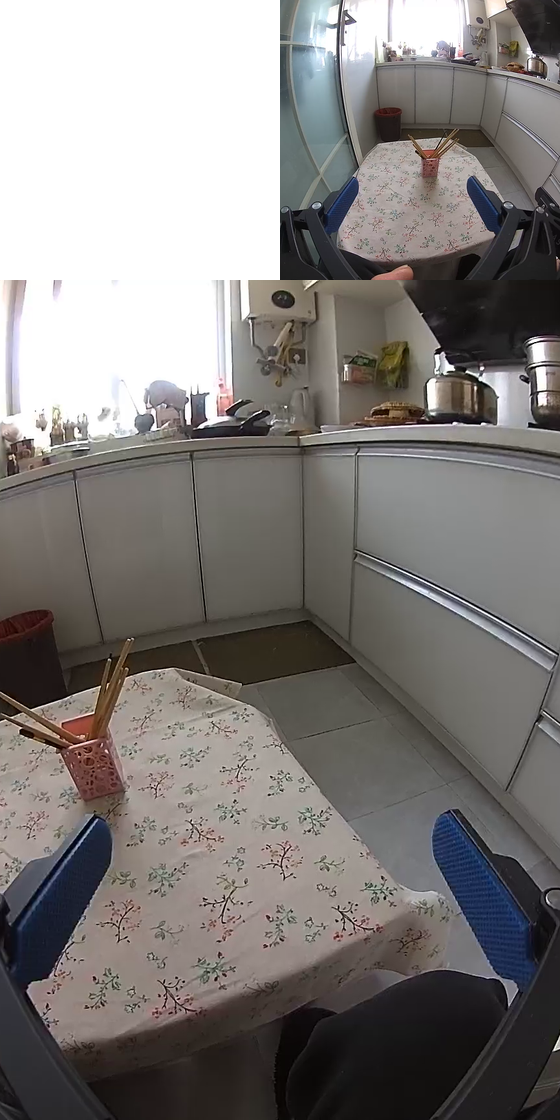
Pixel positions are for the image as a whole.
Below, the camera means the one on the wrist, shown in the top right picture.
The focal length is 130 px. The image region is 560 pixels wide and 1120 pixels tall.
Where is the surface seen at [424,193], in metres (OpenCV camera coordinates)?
(0.019, 0.209, 0.490)

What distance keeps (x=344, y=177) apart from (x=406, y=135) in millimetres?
1006

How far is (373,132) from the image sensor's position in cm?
124.2

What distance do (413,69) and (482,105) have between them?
2.892 ft

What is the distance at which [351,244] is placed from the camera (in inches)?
10.78

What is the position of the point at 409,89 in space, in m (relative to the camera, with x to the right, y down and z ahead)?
(-0.103, -0.529, 1.320)

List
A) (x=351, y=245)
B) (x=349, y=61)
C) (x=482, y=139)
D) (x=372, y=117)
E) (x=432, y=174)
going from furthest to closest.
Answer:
(x=482, y=139), (x=372, y=117), (x=349, y=61), (x=432, y=174), (x=351, y=245)

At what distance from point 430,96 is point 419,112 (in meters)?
0.210

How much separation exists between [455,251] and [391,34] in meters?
2.316

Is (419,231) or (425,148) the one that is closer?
(419,231)

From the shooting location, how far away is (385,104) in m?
1.398

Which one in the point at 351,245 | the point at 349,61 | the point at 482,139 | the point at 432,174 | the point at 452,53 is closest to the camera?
the point at 351,245

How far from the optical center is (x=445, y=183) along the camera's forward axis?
1.768 feet

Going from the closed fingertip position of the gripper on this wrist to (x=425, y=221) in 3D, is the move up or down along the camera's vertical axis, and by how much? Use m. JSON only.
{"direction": "down", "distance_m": 0.235}

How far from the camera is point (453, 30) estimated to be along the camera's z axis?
4.781 feet

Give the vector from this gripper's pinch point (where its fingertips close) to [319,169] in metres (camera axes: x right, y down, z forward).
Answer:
(-0.289, 0.052, 0.173)

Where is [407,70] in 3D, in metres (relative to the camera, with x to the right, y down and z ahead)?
(-0.119, -0.707, 1.215)

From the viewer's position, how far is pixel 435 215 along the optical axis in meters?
0.404

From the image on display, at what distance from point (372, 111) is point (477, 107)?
116.1 cm

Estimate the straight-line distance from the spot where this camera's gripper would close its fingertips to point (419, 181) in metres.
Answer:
0.441

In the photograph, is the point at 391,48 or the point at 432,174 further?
the point at 391,48

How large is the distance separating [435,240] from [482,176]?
0.377 metres

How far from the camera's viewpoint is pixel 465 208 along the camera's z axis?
42.5 cm

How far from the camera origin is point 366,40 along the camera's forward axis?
0.803m

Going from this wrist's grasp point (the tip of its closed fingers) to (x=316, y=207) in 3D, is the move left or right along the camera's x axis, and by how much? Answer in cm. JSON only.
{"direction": "left", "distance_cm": 5.9}

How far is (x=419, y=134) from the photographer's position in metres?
1.461
